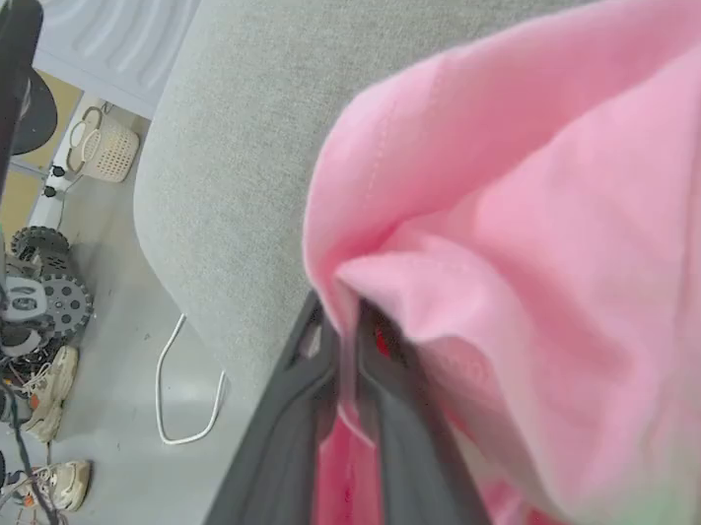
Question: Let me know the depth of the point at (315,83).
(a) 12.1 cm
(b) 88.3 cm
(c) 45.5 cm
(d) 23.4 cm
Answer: (d)

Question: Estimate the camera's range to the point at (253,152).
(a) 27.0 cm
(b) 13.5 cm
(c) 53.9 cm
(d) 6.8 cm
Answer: (a)

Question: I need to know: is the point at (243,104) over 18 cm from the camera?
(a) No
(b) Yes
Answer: (b)

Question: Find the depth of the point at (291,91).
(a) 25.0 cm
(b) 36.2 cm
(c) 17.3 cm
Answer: (a)

